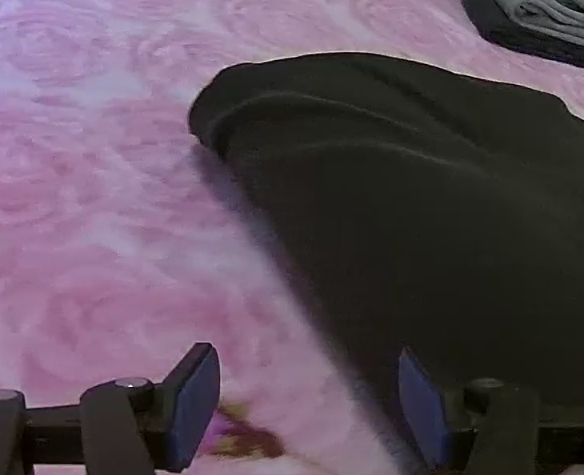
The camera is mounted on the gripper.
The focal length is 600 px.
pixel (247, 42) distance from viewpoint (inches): 18.1
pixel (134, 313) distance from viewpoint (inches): 9.7
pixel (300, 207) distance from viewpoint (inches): 10.6
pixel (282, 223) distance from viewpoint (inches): 10.9
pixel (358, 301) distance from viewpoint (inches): 9.7
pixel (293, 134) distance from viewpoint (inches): 11.3
